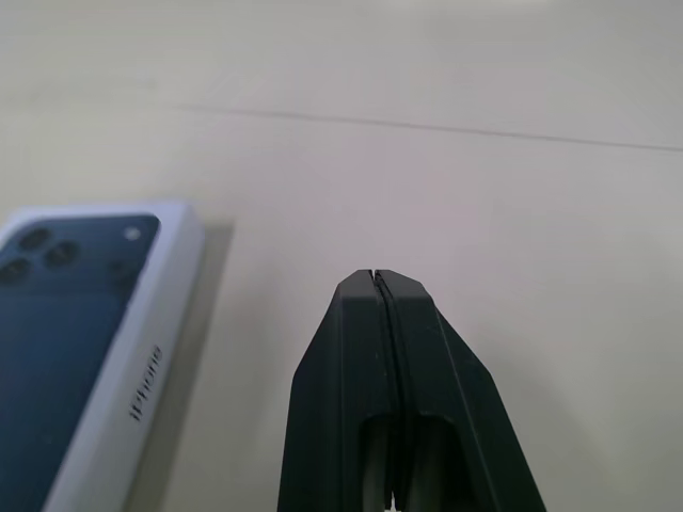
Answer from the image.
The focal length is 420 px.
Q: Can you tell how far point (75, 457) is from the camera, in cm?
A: Approximately 12.0 cm.
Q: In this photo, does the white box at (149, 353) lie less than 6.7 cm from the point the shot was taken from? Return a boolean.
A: False
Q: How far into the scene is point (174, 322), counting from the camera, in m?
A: Approximately 0.168 m.
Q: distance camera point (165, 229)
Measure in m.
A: Approximately 0.179 m.
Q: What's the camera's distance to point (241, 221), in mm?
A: Approximately 215 mm.
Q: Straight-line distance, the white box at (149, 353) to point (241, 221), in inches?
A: Approximately 3.3 in.
